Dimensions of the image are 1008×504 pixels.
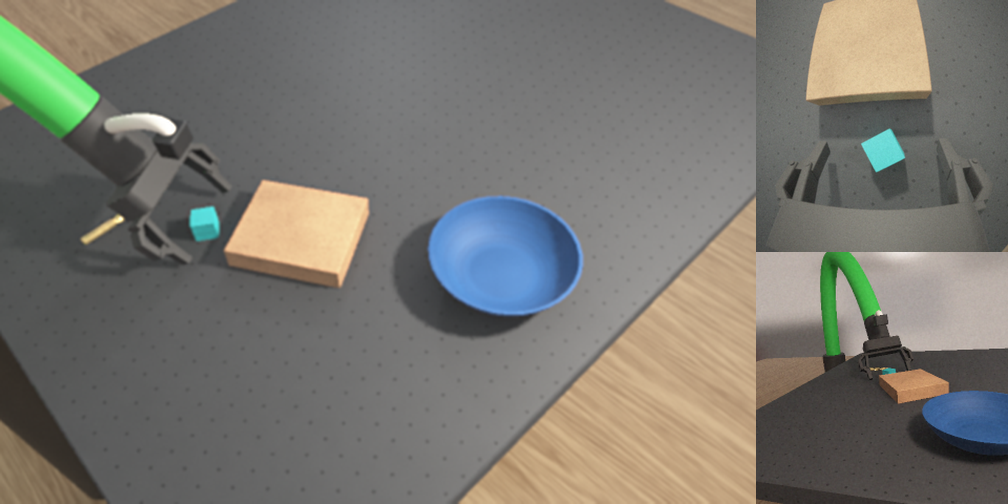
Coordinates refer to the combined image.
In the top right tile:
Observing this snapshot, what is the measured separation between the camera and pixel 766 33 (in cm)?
17.2

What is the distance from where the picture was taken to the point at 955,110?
0.426 feet

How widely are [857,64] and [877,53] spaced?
20 millimetres

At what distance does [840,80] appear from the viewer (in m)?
0.12

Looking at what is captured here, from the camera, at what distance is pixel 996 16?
0.13 meters

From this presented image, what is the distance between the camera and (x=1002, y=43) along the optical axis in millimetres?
125

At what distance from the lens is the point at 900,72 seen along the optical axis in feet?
0.37

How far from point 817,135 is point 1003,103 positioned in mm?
205

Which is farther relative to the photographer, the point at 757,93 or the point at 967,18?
the point at 757,93

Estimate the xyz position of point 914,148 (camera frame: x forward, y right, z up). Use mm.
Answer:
(133, 29, -20)

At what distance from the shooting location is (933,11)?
0.14m

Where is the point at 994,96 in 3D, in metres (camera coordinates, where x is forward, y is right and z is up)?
(0.125, 0.119, 0.032)

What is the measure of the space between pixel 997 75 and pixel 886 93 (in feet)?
0.43

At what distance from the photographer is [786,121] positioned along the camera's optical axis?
152 mm

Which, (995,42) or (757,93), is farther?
(757,93)

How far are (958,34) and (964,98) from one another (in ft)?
0.26
